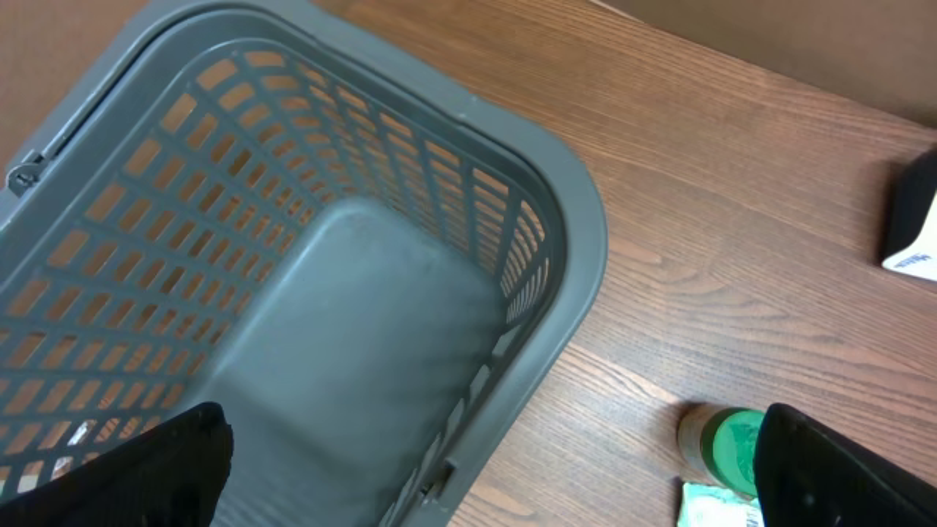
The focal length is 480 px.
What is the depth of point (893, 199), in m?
0.489
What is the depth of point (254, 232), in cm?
44.2
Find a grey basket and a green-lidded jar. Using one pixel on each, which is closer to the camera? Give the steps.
Grey basket: pixel (303, 240), depth: about 50.5 cm
Green-lidded jar: pixel (718, 434), depth: about 37.6 cm
Compare the depths: 37.6 < 50.5
Closer: green-lidded jar
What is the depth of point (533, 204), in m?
0.256
